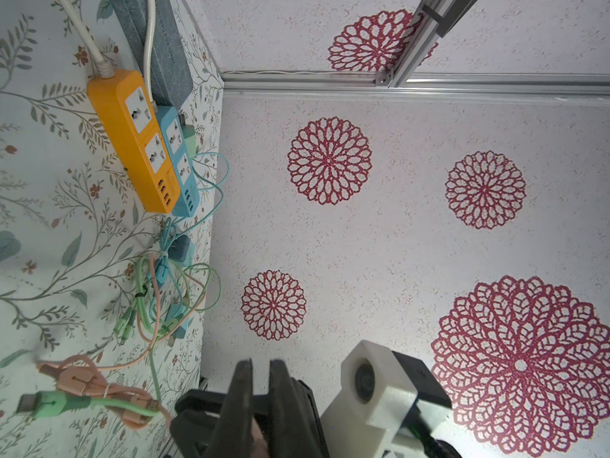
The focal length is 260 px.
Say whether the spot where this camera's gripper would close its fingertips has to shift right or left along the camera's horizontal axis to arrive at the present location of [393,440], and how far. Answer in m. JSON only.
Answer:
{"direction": "right", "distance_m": 0.058}

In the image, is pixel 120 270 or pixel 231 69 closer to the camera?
pixel 120 270

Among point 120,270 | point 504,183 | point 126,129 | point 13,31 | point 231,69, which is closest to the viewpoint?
point 13,31

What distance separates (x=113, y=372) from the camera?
0.269 meters

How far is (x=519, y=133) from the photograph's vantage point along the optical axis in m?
0.673

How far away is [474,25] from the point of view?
49.8 cm

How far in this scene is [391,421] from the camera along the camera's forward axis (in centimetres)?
13.7

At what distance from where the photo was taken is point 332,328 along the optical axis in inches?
25.65

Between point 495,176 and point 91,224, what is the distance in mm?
792

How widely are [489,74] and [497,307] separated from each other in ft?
1.613

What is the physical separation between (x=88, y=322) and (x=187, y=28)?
1.341 feet

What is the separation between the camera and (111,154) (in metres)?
0.235

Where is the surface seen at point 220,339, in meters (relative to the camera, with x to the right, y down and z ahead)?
(-0.225, 0.271, 0.645)

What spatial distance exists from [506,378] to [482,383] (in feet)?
0.176

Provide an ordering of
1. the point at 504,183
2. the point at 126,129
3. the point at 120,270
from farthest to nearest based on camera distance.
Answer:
the point at 504,183 > the point at 120,270 > the point at 126,129

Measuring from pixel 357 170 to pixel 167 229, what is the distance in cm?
46.5

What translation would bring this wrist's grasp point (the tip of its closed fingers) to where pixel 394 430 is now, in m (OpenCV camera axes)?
(0.059, 0.045, 0.043)

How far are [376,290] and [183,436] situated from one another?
58.0cm

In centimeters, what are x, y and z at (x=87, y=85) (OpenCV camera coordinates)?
(-19.1, -11.9, 19.8)

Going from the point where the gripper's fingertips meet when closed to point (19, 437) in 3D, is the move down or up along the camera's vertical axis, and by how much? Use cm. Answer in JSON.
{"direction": "down", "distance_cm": 10.2}

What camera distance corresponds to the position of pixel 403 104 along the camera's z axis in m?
0.659

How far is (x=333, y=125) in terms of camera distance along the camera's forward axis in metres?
0.652

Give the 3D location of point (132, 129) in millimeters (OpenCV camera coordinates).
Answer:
(-166, -90, 223)

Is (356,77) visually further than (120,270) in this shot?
Yes

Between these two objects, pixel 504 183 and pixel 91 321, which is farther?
pixel 504 183

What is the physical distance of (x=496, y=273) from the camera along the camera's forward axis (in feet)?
2.202

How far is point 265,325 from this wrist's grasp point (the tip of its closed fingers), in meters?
0.589
